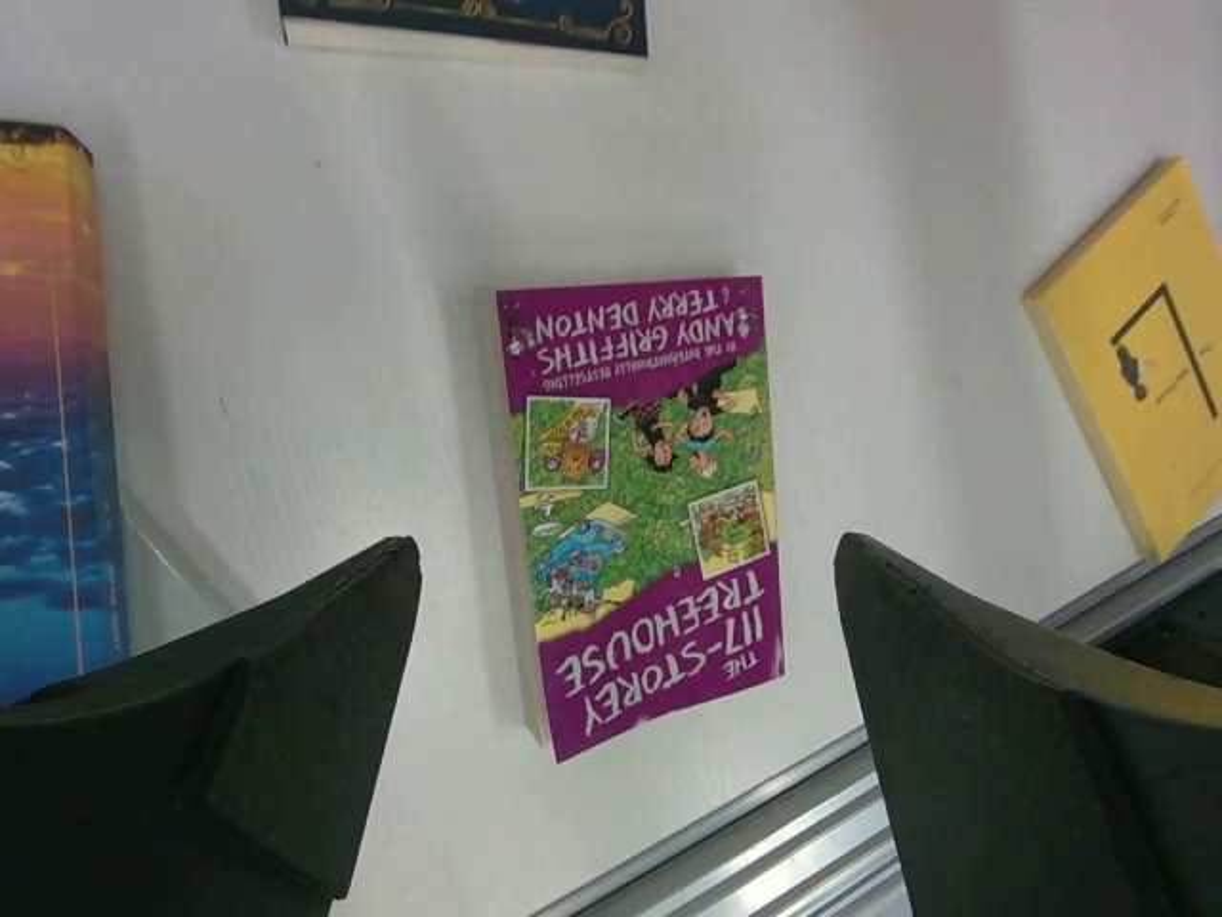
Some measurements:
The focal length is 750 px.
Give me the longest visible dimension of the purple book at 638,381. 19.3 centimetres
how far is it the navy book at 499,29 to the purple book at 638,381 14.9 centimetres
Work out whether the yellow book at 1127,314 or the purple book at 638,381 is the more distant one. The yellow book
